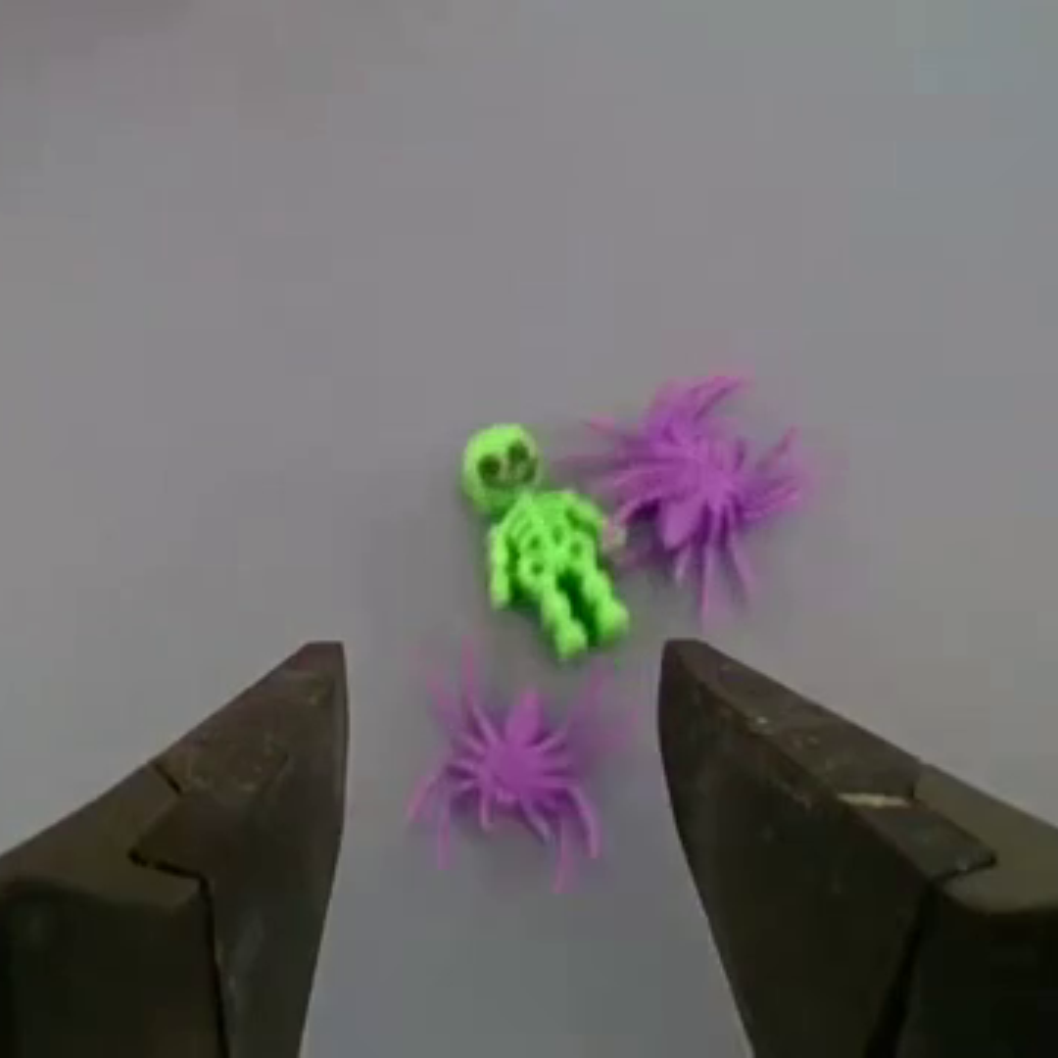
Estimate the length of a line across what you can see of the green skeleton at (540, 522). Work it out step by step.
True span ≈ 3.4 cm
Endpoints: (517, 424), (571, 655)
Apparent span = √((571 − 517)² + (655 − 424)²) = 237 px
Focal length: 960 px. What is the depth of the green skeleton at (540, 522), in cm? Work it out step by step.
Distance from the camera = focal length × true span ÷ apparent span = 960 × 3.4 ÷ 237 = 13.8 cm
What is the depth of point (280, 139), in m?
0.18
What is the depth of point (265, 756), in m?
0.07
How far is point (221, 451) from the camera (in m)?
0.16
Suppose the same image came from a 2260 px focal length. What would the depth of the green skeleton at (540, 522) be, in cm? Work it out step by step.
Distance from the camera = focal length × true span ÷ apparent span = 2260 × 3.4 ÷ 237 = 32.4 cm
